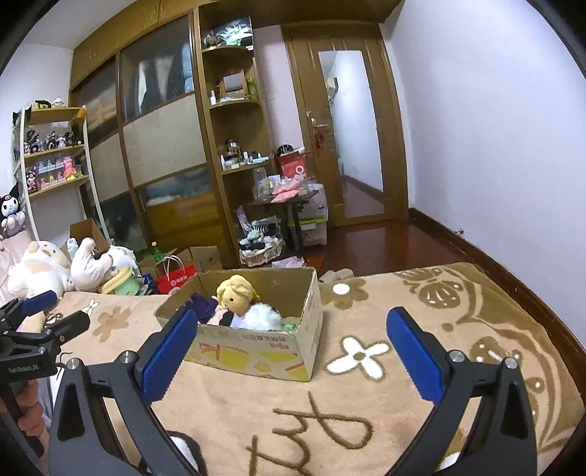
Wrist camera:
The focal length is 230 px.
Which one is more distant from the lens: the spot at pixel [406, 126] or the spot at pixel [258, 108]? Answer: The spot at pixel [406, 126].
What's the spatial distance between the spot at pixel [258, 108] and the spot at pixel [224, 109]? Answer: Around 0.25 m.
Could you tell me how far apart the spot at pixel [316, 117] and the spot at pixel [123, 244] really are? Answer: Around 2.02 m.
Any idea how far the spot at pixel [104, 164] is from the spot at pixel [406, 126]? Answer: Around 2.60 m.
